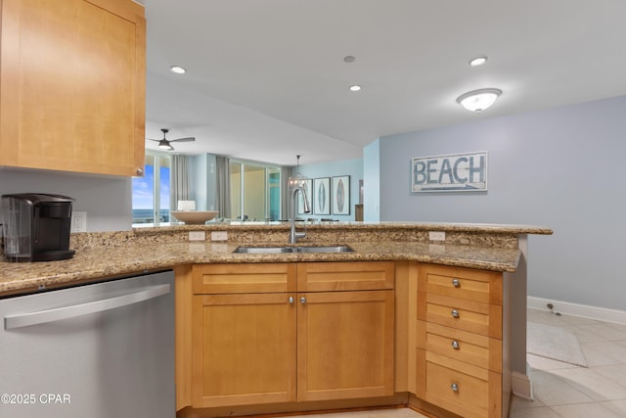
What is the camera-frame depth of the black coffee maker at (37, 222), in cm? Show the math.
Opposite edges: (0, 226), (71, 226)
Real span parallel to the image plane ≈ 30.9 cm
Apparent span = 71 - 0 = 71 px
Focal length ≈ 290 px
Distance = focal length * real span / apparent span = 290 * 30.9 / 71 = 126.2 cm
